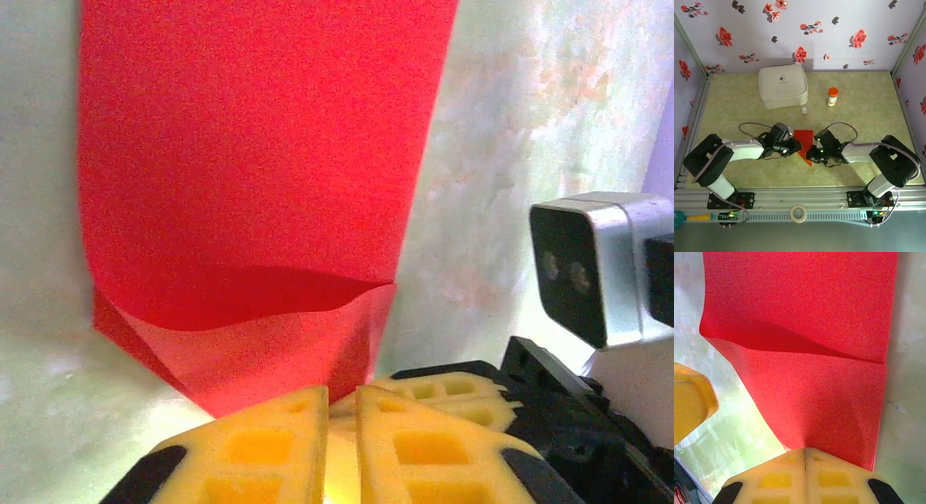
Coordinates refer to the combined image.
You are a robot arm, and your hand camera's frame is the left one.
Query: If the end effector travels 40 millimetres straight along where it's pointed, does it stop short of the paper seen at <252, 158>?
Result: no
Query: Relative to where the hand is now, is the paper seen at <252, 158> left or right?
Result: left
